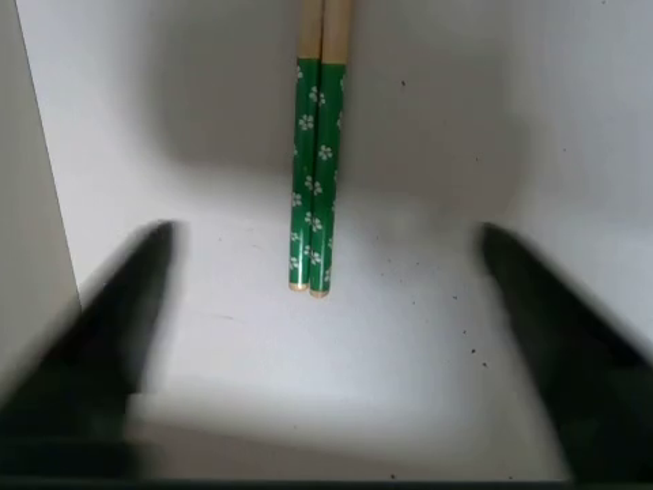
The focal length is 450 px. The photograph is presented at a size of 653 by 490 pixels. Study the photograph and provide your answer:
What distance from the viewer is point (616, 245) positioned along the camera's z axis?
0.451ft

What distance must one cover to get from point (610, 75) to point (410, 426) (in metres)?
0.14

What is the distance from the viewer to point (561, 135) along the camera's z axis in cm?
12.8

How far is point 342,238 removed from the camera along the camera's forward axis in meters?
0.15

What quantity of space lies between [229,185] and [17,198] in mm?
66

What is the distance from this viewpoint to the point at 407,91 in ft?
0.42

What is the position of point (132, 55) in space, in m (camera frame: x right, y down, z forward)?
(-0.059, -0.058, 0.130)

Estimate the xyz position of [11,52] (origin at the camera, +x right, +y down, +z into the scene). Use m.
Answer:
(-0.094, -0.058, 0.125)

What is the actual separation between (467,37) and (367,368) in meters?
0.12

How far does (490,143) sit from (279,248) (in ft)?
0.24

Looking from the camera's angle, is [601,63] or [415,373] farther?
[415,373]

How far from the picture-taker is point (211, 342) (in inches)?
6.85

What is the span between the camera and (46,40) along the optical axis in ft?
0.43

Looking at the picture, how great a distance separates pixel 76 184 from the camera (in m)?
0.15

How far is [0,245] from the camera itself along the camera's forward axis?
12.9 cm

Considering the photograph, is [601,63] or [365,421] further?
[365,421]

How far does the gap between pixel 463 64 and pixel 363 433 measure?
142 mm

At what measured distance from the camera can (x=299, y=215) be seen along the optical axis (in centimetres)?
14.3

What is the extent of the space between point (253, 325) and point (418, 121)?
9.4cm

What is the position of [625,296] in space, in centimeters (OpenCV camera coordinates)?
(9.3, 1.6, 14.4)
